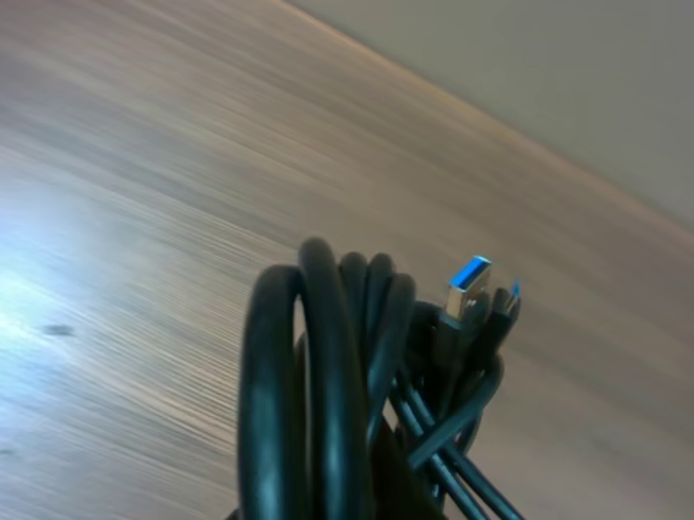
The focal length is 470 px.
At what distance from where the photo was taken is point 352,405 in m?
0.068

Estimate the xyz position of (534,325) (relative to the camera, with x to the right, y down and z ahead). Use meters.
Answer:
(0.154, 0.054, 0.385)

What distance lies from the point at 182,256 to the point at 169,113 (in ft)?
0.399

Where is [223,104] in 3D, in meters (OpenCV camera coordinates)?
(-0.100, -0.126, 0.380)

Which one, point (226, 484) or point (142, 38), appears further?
point (142, 38)

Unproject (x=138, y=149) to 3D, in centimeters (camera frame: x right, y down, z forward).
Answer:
(-15.3, -8.1, 34.1)

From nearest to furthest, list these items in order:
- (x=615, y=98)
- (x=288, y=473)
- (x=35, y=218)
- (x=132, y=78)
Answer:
(x=288, y=473)
(x=35, y=218)
(x=132, y=78)
(x=615, y=98)

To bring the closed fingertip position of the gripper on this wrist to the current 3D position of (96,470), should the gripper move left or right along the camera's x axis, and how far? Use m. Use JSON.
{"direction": "left", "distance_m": 0.137}

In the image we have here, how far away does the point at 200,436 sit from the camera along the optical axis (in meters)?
0.277

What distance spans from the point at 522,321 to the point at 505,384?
5.8cm

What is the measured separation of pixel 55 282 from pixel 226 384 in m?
0.123

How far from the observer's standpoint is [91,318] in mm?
285

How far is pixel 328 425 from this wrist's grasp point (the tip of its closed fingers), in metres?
0.031

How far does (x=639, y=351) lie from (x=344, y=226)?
0.282 meters

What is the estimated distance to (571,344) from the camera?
38.9cm

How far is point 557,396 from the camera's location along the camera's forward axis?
1.194 feet

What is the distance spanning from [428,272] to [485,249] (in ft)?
0.206

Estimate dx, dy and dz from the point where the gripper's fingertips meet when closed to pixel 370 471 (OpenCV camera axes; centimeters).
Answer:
(0.5, -0.5, -3.2)

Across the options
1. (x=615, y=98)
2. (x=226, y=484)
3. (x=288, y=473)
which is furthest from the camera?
(x=615, y=98)

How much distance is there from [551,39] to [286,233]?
0.918ft

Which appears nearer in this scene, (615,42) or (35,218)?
(35,218)

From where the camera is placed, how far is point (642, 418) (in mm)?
381

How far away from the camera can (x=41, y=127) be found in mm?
325

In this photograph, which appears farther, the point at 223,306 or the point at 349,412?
the point at 223,306

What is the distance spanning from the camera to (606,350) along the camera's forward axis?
39.8cm

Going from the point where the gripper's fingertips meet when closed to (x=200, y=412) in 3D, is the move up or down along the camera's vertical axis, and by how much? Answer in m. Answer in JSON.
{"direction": "down", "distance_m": 0.059}

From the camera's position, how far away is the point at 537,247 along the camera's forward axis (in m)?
0.421
